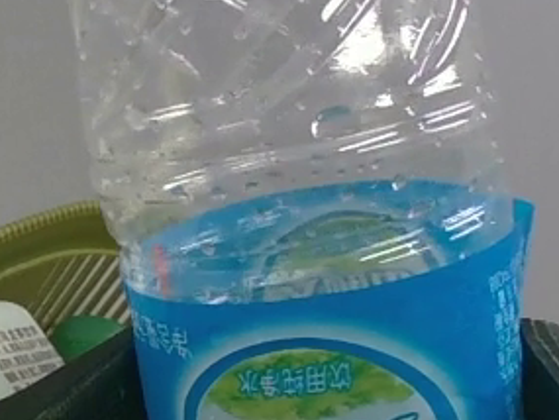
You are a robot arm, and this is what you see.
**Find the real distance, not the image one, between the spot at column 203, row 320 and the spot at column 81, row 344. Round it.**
0.19 metres

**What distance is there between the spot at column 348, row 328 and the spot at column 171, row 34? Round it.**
0.05 metres

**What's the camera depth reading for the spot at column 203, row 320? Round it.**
0.11 metres

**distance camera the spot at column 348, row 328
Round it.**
0.11 metres

